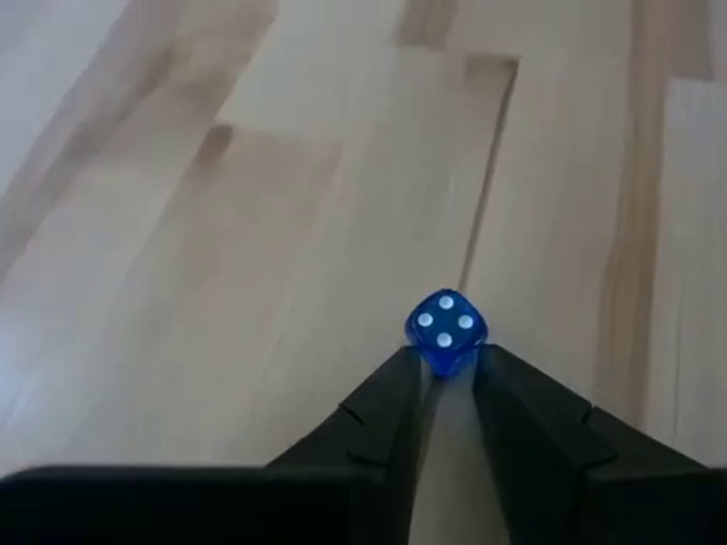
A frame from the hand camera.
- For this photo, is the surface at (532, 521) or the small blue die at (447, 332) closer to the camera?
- the surface at (532, 521)
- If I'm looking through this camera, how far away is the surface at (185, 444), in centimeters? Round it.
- roughly 11 cm
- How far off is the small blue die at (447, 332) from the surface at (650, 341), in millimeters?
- roughly 45 mm
